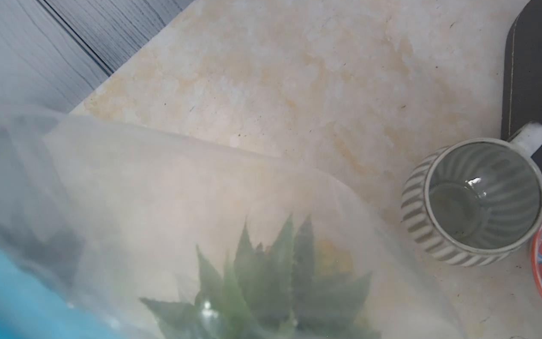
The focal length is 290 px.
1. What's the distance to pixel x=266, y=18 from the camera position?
40.3 centimetres
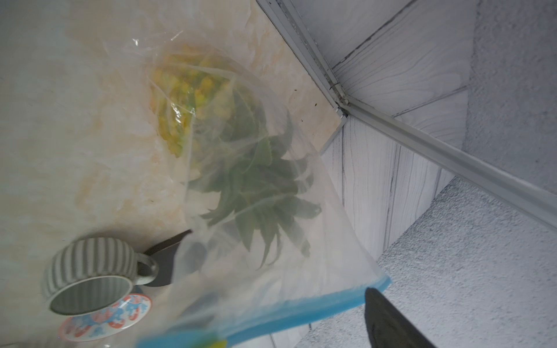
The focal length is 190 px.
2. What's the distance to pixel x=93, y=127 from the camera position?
23.1 centimetres
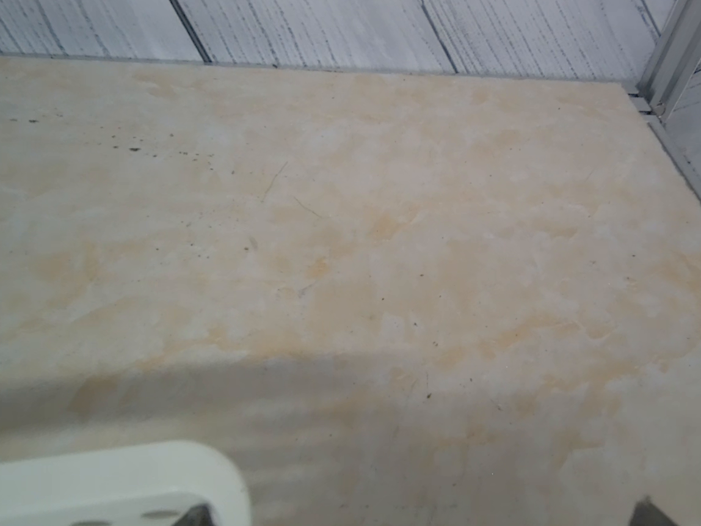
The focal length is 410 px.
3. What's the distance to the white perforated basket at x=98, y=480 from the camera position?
8.8 centimetres
